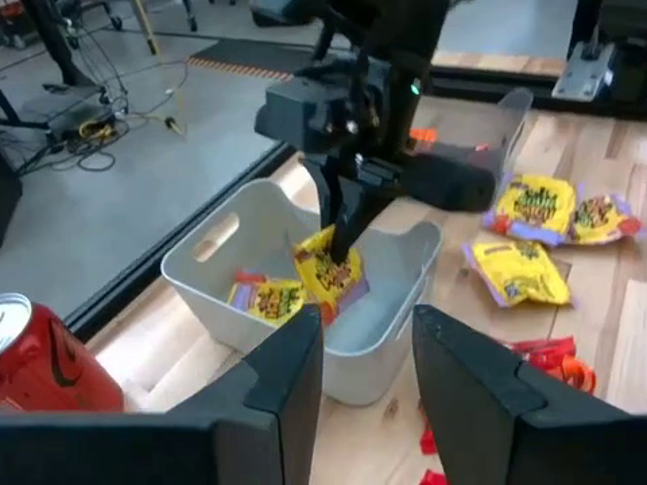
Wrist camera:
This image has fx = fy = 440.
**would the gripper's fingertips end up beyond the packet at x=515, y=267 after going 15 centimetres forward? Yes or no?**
No.

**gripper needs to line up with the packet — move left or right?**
right

